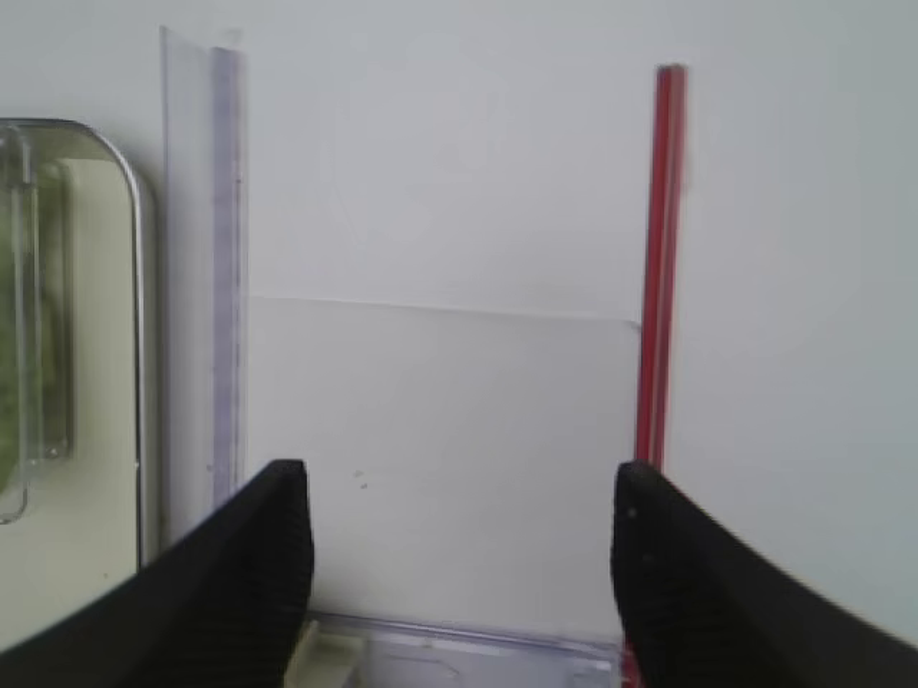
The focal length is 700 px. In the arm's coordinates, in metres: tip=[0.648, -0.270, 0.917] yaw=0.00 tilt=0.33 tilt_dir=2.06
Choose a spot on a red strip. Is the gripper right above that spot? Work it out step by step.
Red strip: at (670, 78)
Where the gripper would land: (520, 375)
Gap right in the picture ≈ 0.050 m
Gap up in the picture ≈ 0.107 m
Picture right, in the arm's axes = (cos(yaw), sin(yaw)) = (cos(0.00), sin(0.00)) = (1.000, 0.000)
Picture up, in the arm's axes = (-sin(yaw), cos(yaw)) = (0.000, 1.000)
Move = gap right * picture right + gap up * picture up = 0.050 * (1.000, 0.000) + 0.107 * (0.000, 1.000) = (0.050, 0.107) m
New position = tip + move = (0.648, -0.270) + (0.050, 0.107) = (0.698, -0.163) m
Distance to move = sqrt(0.050^2 + 0.107^2) = 0.118 m
Lined up (within 0.02 m)? 0.118 >= 0.02, so no
